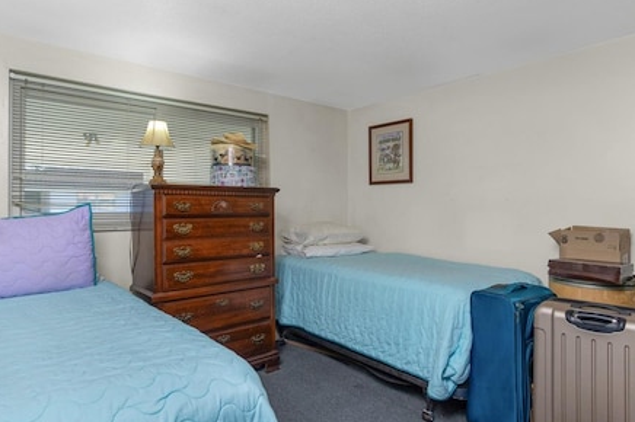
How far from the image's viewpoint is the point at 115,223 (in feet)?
9.05

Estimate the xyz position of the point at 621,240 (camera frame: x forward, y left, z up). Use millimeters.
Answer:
(2158, -1675, -164)

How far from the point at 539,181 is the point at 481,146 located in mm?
525

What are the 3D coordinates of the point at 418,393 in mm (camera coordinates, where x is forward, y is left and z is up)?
(2459, -635, -1147)

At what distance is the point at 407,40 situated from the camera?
8.09ft

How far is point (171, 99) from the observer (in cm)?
300

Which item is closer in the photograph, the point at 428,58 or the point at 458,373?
the point at 458,373

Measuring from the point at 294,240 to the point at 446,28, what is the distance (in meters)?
1.99

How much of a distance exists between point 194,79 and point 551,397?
3.11 m

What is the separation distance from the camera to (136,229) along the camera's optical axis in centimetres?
269

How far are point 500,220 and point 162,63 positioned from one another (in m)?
2.78

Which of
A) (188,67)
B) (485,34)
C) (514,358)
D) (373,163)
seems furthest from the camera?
(373,163)

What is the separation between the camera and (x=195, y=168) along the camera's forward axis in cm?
316

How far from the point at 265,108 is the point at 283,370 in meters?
2.24

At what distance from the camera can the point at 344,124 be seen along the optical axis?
4.22 meters

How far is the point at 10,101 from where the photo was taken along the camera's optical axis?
2357mm

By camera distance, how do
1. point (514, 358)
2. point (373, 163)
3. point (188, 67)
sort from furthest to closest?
point (373, 163) → point (188, 67) → point (514, 358)

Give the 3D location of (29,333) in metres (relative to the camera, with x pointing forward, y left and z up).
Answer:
(1.30, 0.96, -0.41)

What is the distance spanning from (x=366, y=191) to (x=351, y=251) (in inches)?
32.8

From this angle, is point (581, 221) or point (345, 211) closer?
point (581, 221)

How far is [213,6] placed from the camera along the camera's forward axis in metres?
2.04

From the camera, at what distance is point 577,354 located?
68.5 inches

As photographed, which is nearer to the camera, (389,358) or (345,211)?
(389,358)
